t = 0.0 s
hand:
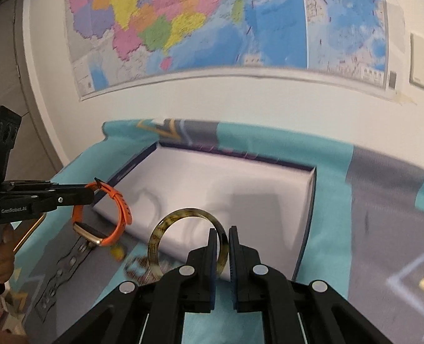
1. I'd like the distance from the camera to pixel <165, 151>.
about 37.1 cm
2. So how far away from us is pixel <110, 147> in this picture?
about 48.3 cm
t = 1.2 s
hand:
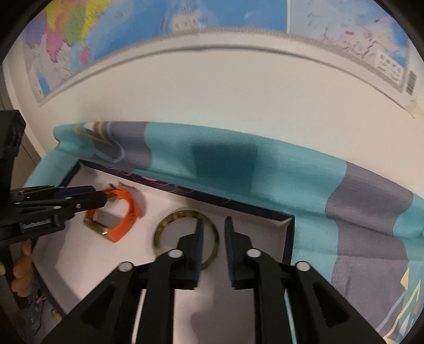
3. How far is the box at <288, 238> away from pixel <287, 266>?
about 4.9 cm
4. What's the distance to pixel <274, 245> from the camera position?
about 13.5 cm
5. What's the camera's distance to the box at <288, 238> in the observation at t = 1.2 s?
about 11.6 cm
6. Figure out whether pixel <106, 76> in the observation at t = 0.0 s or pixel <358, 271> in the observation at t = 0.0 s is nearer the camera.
pixel <358, 271> in the observation at t = 0.0 s
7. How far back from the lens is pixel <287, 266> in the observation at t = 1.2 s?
about 7.2 cm
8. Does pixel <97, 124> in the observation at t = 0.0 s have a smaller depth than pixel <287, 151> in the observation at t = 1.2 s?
nope
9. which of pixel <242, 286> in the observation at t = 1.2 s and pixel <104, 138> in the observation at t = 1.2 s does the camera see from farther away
pixel <104, 138> in the observation at t = 1.2 s
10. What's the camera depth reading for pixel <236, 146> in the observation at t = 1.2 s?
about 17.3 cm
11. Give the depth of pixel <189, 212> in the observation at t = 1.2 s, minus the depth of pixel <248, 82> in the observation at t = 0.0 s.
-15.2 cm
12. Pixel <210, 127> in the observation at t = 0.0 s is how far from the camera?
about 37.8 cm
